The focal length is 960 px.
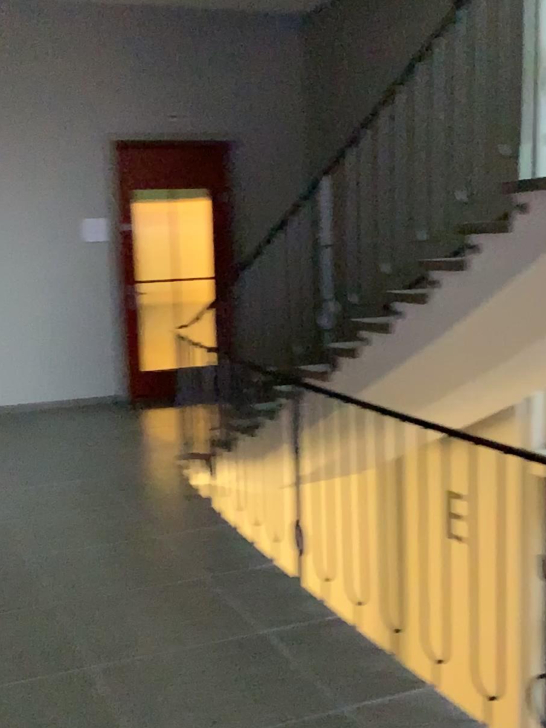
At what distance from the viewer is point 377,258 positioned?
4.87 metres

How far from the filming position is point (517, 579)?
2.80 m

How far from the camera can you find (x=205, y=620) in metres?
3.88

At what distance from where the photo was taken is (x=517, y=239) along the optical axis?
12.7 feet

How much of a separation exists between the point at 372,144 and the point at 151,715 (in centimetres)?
291

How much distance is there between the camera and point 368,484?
3.58 meters

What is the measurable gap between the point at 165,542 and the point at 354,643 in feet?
4.90

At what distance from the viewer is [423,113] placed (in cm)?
436

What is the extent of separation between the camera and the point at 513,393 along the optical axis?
16.5 ft

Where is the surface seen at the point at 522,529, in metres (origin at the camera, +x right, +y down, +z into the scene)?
(0.71, 0.48, 2.77)

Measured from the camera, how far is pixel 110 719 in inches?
121

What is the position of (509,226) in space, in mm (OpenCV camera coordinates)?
(955, -557, 3923)

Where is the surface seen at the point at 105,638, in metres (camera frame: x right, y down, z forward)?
(-0.65, 1.06, 3.70)

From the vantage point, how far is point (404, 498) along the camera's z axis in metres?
3.29

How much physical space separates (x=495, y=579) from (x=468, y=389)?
2.09 metres
